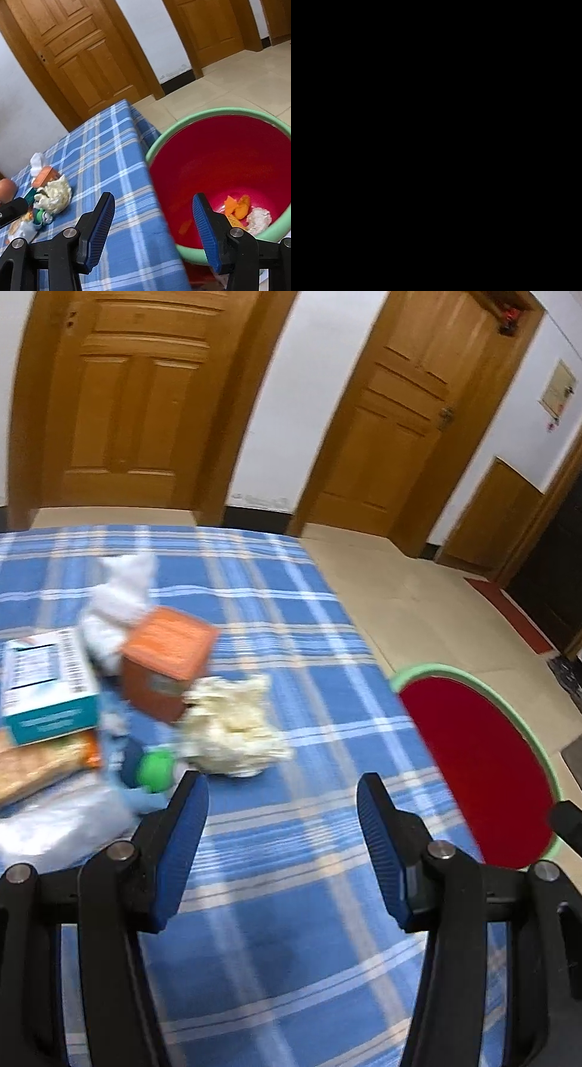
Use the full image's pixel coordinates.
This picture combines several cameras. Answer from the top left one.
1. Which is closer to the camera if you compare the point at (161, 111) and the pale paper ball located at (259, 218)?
The pale paper ball located at (259, 218).
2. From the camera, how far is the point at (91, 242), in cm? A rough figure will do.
7 cm.
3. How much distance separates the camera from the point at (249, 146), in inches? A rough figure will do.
12 in.
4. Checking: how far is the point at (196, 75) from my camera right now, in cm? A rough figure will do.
168 cm.
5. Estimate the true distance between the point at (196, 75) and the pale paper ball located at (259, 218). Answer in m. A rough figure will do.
1.63 m.
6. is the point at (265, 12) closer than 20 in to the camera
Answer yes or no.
No.
